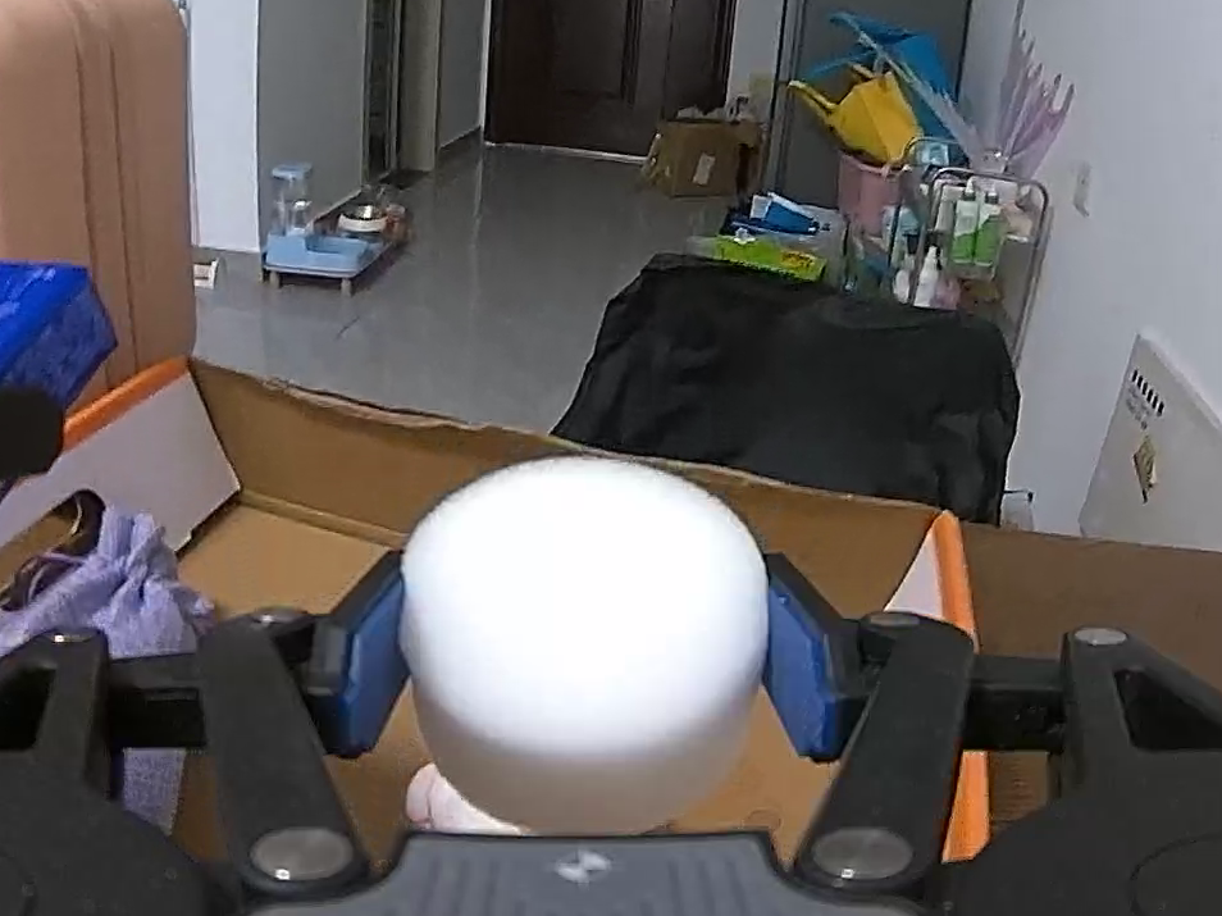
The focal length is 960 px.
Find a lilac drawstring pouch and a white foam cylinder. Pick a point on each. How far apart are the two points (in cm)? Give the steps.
Lilac drawstring pouch: at (124, 596), depth ~ 29.2 cm
White foam cylinder: at (587, 607), depth ~ 11.4 cm
Offset across the image ~ 16.7 cm
Depth offset = 29.2 - 11.4 = 17.8 cm
Distance = sqrt(offset across the image**2 + depth offset**2) = sqrt(16.7**2 + 17.8**2) = 24.4 cm
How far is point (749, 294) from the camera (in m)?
1.12
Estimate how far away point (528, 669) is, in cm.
10.9
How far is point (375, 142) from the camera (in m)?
3.61
